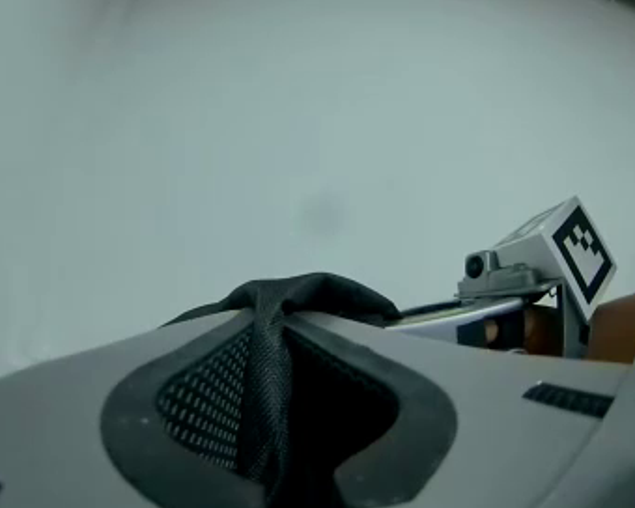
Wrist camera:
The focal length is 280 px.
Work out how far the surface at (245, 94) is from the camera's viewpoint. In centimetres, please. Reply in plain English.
Looking through the camera, the surface at (245, 94) is about 94.6 cm away.

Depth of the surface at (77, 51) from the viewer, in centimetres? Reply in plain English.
The camera sees the surface at (77, 51) at a depth of 80.6 cm.

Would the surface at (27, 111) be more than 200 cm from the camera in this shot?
Nope

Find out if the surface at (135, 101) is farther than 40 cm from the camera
Yep

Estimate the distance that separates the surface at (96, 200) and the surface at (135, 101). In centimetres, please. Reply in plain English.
The distance separating the surface at (96, 200) and the surface at (135, 101) is roughly 47.5 cm.

